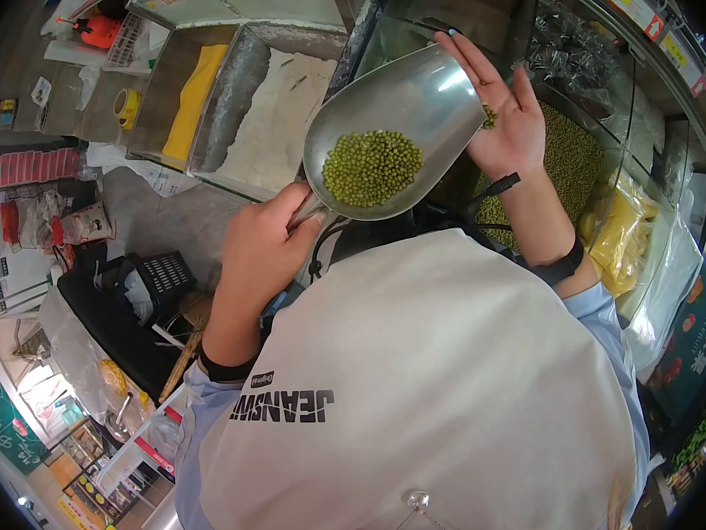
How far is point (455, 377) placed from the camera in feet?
0.458

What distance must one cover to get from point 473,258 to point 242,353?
8.21 inches

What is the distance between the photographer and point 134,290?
1247mm

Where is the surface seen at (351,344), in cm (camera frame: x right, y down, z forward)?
(-0.1, 4.6, 15.3)

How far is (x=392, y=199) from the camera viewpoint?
25.7 cm

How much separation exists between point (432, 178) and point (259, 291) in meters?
0.182

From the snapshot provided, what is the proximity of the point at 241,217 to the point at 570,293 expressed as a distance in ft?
1.042

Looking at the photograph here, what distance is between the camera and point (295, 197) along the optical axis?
21.4cm

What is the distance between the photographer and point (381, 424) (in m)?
0.132

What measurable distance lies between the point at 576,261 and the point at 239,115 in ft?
2.544

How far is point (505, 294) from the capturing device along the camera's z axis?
0.498 ft

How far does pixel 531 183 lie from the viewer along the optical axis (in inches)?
7.89

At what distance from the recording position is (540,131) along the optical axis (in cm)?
17.8

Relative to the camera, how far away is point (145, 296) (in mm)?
1250

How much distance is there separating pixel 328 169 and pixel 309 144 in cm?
3.4

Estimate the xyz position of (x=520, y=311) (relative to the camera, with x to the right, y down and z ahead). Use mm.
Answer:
(104, 30, 145)

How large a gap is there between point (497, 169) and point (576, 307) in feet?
0.530

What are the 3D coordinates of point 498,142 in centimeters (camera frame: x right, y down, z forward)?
(13.1, -10.7, 20.1)
